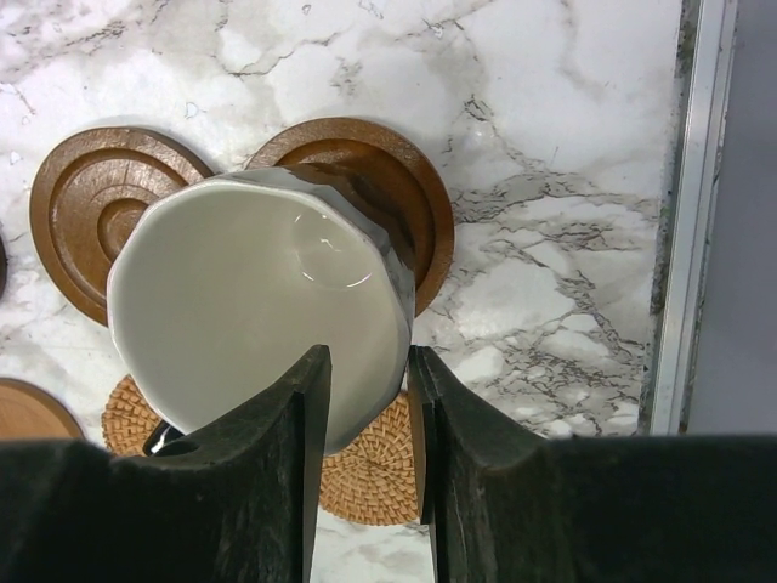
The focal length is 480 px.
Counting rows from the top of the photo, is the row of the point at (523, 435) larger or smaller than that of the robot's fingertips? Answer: larger
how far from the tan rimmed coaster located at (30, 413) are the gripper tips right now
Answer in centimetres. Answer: 26.7
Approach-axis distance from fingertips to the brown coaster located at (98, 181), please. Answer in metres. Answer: 0.115
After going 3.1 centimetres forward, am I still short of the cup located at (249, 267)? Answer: yes
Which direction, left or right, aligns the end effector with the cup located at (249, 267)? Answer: left
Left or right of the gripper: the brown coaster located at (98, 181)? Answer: left
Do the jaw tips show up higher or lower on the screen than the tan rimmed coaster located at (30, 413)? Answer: higher
